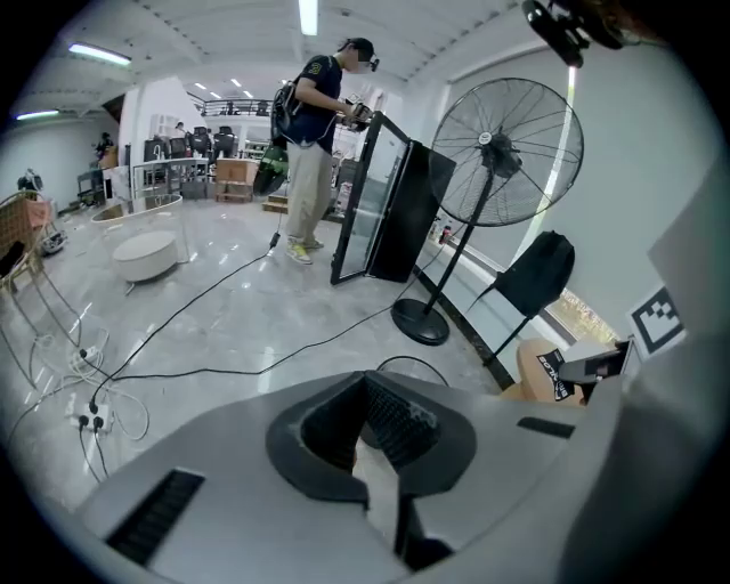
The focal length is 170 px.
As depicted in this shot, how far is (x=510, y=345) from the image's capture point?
30.07 inches

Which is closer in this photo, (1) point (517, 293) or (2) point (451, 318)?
(1) point (517, 293)

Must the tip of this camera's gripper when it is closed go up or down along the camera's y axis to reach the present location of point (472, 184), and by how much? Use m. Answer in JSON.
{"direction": "up", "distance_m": 0.594}

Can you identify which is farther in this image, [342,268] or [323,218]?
[323,218]

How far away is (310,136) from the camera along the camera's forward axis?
2.792ft

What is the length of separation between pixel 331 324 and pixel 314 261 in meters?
0.712

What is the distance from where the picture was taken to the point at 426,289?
1561mm

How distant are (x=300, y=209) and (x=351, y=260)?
0.537 m

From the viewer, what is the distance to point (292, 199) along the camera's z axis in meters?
1.113

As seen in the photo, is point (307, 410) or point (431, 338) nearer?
point (307, 410)

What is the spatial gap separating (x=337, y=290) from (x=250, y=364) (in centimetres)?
69.9

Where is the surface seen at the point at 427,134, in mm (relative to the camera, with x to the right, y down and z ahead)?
(833, -2030, 1730)

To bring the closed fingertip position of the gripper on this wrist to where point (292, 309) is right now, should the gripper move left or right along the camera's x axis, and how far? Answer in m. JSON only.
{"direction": "left", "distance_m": 0.389}

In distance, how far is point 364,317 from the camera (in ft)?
3.290

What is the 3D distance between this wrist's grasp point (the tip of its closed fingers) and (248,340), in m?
0.766

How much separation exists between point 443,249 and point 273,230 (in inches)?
70.02

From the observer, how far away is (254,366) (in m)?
0.576

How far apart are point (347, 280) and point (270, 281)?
0.520 m

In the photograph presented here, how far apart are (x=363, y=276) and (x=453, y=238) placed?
39.98 inches

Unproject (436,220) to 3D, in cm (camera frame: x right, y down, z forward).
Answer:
(70.8, -66.7, 154.2)

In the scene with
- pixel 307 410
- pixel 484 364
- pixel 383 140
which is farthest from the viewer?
pixel 484 364

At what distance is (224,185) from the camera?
2.352 m

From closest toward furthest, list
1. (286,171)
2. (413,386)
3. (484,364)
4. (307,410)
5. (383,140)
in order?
(307,410)
(413,386)
(383,140)
(484,364)
(286,171)

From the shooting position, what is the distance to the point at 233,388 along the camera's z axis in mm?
478

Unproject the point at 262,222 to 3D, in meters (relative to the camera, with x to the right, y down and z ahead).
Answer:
(-1.264, -0.839, 1.930)

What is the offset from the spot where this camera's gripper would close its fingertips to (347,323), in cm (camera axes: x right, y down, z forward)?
(-9.5, 13.2, 81.6)

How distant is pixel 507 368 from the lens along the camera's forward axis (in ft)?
2.487
